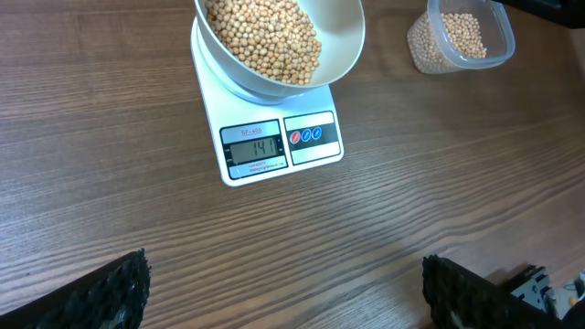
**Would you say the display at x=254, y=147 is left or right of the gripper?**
left

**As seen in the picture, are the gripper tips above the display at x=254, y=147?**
no

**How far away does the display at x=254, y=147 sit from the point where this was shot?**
12.5 inches

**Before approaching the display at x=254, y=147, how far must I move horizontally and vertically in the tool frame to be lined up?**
left 1.6 inches, down 2.0 inches

